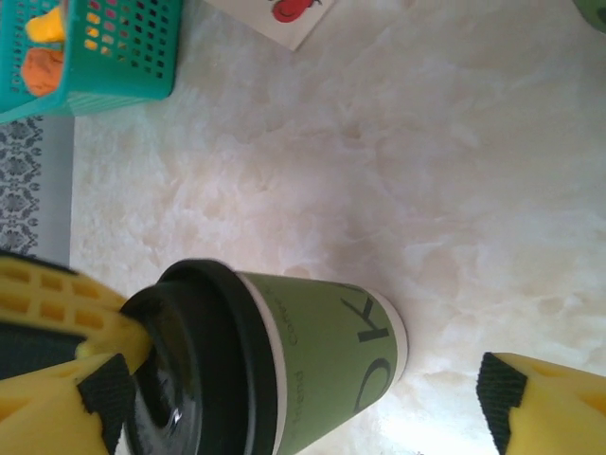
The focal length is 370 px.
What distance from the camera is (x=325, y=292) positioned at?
0.165m

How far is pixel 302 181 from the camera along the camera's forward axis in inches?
10.02

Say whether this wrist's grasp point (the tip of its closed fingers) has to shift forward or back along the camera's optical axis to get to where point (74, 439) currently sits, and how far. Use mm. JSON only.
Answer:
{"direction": "back", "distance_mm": 20}

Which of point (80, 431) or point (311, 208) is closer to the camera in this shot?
point (80, 431)

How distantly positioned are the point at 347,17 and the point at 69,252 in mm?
640

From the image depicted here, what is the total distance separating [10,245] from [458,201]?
691 millimetres

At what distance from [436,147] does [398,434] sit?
154mm

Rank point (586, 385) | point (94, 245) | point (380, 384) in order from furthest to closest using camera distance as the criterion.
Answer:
point (94, 245) > point (380, 384) > point (586, 385)

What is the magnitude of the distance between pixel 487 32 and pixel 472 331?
14.2 cm

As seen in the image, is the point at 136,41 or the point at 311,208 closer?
the point at 311,208

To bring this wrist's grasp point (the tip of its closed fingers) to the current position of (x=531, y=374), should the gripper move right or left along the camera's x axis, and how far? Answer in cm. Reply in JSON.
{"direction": "right", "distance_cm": 4.6}

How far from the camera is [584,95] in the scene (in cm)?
14.9

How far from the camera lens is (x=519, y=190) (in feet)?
0.538

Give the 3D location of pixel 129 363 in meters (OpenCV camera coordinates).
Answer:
(-0.064, 0.049, 0.137)

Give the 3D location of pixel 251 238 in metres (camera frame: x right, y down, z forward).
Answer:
(-0.040, 0.005, 0.290)

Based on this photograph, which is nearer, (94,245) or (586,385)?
(586,385)

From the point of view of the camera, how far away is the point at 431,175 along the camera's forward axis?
192 millimetres

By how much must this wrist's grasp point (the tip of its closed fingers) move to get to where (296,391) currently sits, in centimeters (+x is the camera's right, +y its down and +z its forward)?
(-0.3, 1.9, 3.2)

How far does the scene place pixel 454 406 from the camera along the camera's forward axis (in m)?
0.180

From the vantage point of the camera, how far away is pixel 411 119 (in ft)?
0.659

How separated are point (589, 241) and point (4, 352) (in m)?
0.204

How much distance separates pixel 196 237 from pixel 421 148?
22.3cm

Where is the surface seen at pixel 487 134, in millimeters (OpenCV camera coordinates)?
(87, -46, 174)

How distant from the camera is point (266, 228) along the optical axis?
27.8 cm

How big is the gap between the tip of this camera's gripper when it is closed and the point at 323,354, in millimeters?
48

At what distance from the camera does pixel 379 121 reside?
215 millimetres

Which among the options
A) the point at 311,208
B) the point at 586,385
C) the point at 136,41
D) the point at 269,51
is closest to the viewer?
the point at 586,385
